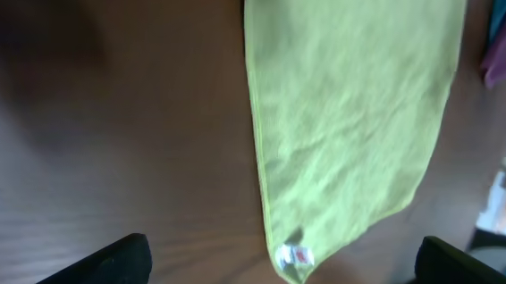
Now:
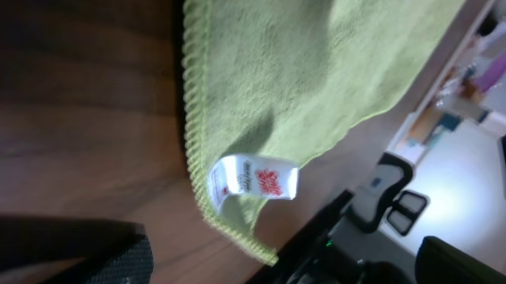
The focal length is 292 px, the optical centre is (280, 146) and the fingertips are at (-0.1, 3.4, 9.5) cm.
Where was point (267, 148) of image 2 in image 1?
[303, 242]
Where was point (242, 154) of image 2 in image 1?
[289, 246]
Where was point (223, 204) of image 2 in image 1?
[282, 268]
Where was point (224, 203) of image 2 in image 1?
[283, 267]
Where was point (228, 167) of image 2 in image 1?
[284, 250]
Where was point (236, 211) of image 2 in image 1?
[293, 272]
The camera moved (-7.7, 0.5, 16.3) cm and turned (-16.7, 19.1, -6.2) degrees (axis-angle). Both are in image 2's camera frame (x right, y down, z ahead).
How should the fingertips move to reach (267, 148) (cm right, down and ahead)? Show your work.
Match in image 1: (303, 242)
Lens distortion: small
With the camera's turn undone = (303, 242) rotated by (16.7, -19.1, 6.2) degrees = (199, 151)
Disparity in x = 199 - 267 = -68 px
Pixels from centre = 199 - 280 = -81 px
Depth = (focal length × move right - pixels from centre × move ahead) / disparity = (292 × (-7.7) - (-81) × 16.3) / (-68) = (-2248.4 - (-1320.3)) / (-68) = -928.1 / (-68) = 13.6 cm
Right of the camera = (x - centre x) × depth / focal length = (267 - 280) × 13.6 / 292 = -0.6 cm
Down from the camera = (y - centre y) × depth / focal length = (148 - 146) × 13.6 / 292 = 0.1 cm
Offset = (right, down, depth) - fingertips = (-0.6, 0.1, 13.6) - (-0.1, 3.4, 9.5) = (-0.5, -3.3, 4.1) cm
Between the fingers? no
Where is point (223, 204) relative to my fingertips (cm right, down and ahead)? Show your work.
Match in image 1: (282, 268)
Lens distortion: small
With the camera's turn undone = (282, 268) rotated by (16.7, -19.1, 6.2) degrees = (176, 174)
Disparity in x = 176 - 223 = -47 px
Pixels from centre = 176 - 280 = -104 px
Depth = (focal length × move right - pixels from centre × move ahead) / disparity = (292 × (-7.7) - (-104) × 16.3) / (-47) = (-2248.4 - (-1695.2)) / (-47) = -553.2 / (-47) = 11.8 cm
Right of the camera = (x - centre x) × depth / focal length = (223 - 280) × 11.8 / 292 = -2.3 cm
Down from the camera = (y - centre y) × depth / focal length = (204 - 146) × 11.8 / 292 = 2.3 cm
Offset = (right, down, depth) - fingertips = (-2.3, 2.3, 11.8) - (-0.1, 3.4, 9.5) = (-2.2, -1.1, 2.3) cm
Between the fingers? no
